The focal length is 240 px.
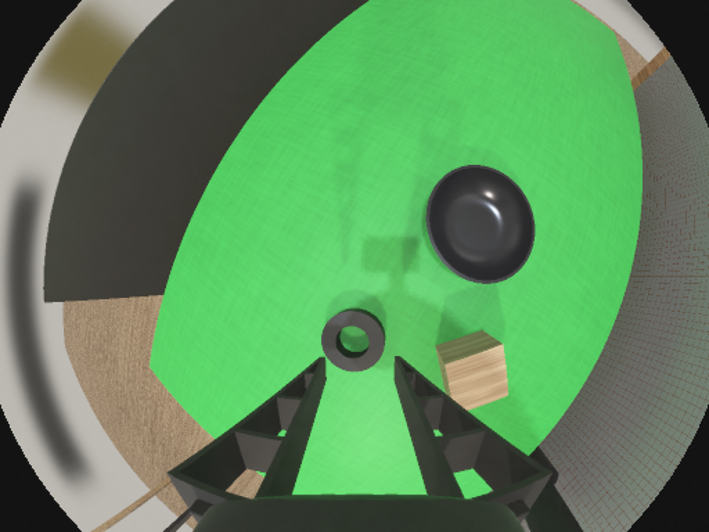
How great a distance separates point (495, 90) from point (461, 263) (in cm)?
24.0

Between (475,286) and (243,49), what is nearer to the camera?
(475,286)

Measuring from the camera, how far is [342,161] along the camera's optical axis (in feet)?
0.79

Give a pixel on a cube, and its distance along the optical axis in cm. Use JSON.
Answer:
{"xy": [474, 369], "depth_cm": 16.2}

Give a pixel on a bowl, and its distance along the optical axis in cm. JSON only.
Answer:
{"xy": [481, 223], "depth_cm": 20.9}

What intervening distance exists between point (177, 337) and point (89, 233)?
30.5cm

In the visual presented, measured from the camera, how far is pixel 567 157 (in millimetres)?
191

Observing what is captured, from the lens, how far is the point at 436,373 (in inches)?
8.51

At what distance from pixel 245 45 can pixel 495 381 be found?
71.1cm

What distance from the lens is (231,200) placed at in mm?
264

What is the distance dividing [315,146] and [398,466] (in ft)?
1.32

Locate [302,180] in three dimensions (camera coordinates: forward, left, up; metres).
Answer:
(0.247, 0.058, 0.095)

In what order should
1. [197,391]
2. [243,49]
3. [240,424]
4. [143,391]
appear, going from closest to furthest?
[240,424], [197,391], [243,49], [143,391]

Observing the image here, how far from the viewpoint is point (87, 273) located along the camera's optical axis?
268mm

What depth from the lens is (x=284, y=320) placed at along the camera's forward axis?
0.25 meters

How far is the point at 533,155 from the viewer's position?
20.1 cm

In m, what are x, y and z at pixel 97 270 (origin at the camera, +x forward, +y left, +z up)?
(0.293, 0.555, -0.010)

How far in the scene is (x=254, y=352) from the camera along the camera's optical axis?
252 millimetres
